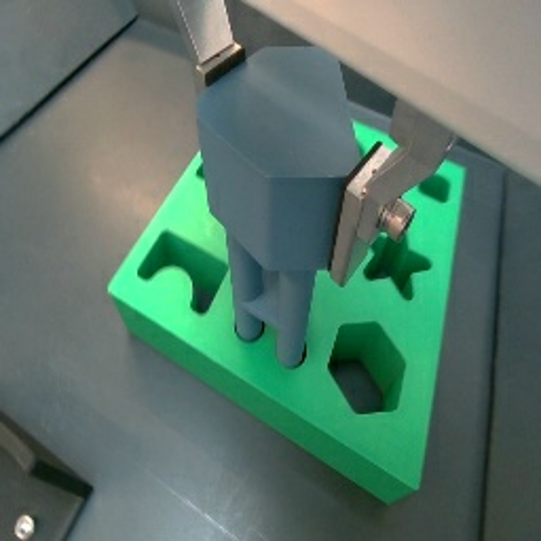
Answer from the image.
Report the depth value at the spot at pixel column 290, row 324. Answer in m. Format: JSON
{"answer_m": 0.188}
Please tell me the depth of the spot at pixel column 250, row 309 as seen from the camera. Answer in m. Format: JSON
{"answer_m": 0.207}
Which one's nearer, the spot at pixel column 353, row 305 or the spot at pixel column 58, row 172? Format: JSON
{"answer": "spot at pixel column 353, row 305"}
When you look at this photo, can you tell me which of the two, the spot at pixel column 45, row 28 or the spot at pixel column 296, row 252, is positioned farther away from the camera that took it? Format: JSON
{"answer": "spot at pixel column 45, row 28"}
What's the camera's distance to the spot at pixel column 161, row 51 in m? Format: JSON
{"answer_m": 0.470}
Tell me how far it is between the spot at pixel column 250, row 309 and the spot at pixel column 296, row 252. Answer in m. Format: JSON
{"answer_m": 0.077}
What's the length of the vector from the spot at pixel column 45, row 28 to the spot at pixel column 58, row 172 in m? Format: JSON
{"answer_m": 0.168}
